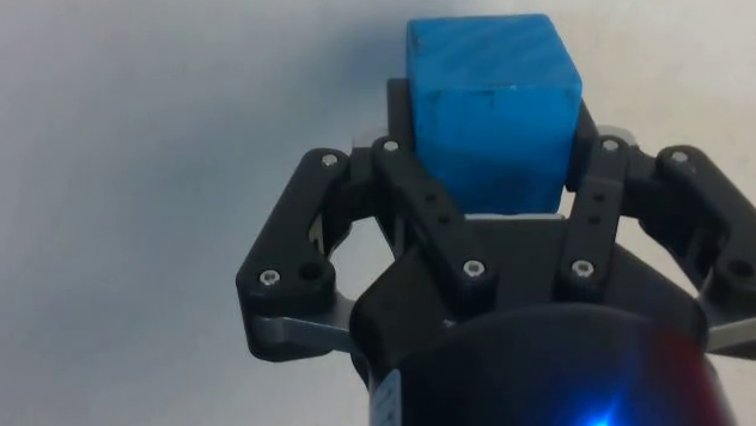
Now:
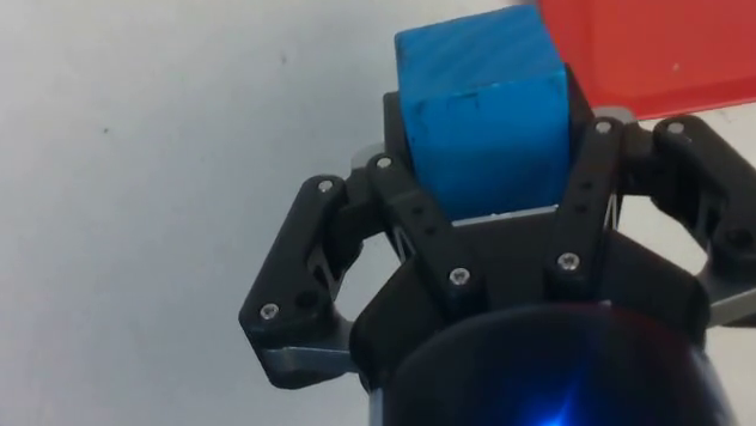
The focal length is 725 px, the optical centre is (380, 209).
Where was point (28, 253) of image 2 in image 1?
[123, 138]
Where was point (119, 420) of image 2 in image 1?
[131, 375]
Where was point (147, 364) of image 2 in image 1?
[208, 317]
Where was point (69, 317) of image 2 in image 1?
[136, 236]
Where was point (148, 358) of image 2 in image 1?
[213, 310]
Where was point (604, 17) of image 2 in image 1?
out of view
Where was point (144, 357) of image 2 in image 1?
[208, 307]
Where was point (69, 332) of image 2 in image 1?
[126, 254]
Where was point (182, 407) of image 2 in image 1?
[223, 377]
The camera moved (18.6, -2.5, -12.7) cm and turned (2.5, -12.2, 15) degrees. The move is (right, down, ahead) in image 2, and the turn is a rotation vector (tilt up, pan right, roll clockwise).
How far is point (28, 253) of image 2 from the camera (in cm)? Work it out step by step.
Match in image 1: (123, 138)
Lens distortion: small
Corrected for the turn = (123, 138) rotated by (-2.5, 12.2, -15) degrees = (281, 218)
Disparity in x = 281 - 28 = 253 px
Pixels from centre = 281 - 380 = -99 px
Depth = (focal length * move right - pixels from centre * move ahead) / disparity = (725 * 18.6 - (-99) * (-12.7)) / 253 = (13485 - 1257.3) / 253 = 12227.7 / 253 = 48.3 cm
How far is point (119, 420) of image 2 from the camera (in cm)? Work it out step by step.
Match in image 1: (131, 375)
Lens distortion: small
Corrected for the turn = (131, 375) rotated by (-2.5, 12.2, -15) degrees = (344, 438)
Disparity in x = 344 - 119 = 225 px
Pixels from centre = 344 - 380 = -36 px
Depth = (focal length * move right - pixels from centre * move ahead) / disparity = (725 * 18.6 - (-36) * (-12.7)) / 225 = (13485 - 457.2) / 225 = 13027.8 / 225 = 57.9 cm
